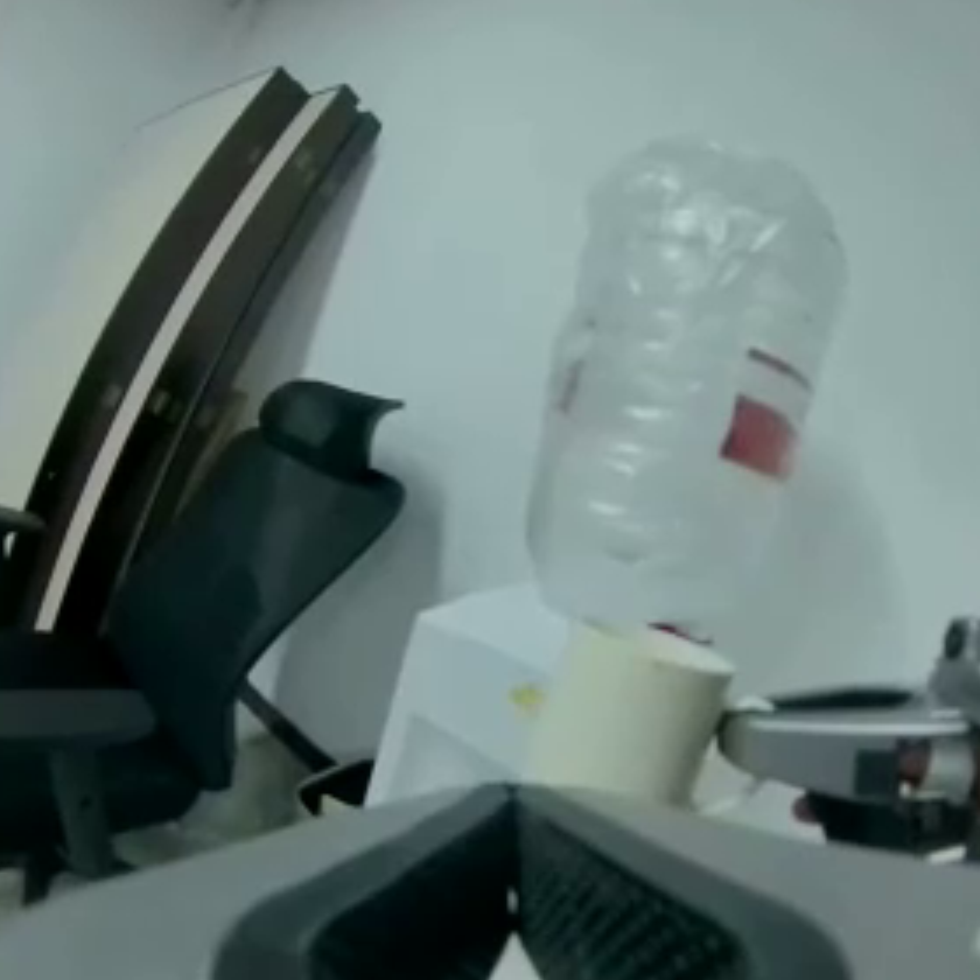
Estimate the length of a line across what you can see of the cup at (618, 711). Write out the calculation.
Physical span ≈ 7.9 cm
Edges: (543, 692), (713, 735)
Span in pixels = √((713 - 543)² + (735 - 692)²) = 175 px
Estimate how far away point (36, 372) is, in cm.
105.0
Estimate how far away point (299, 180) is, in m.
1.037
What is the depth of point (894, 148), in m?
0.587
